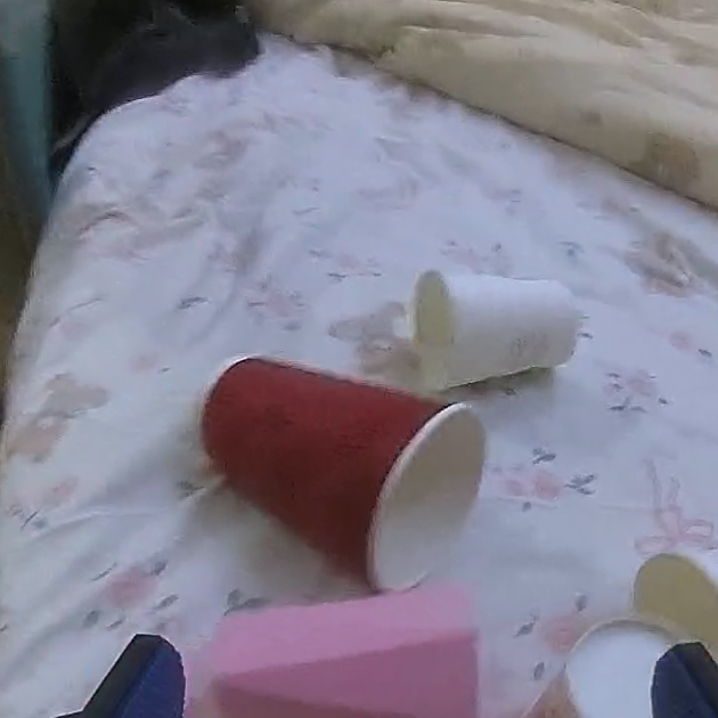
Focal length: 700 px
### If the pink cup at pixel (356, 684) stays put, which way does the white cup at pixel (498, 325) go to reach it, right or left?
left

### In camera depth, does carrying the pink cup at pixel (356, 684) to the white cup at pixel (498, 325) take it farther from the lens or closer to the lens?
farther

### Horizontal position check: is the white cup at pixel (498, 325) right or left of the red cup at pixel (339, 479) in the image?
right

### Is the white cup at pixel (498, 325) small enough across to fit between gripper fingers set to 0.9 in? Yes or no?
no

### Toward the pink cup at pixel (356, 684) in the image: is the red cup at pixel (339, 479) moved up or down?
down

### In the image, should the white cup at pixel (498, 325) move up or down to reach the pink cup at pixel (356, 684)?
down

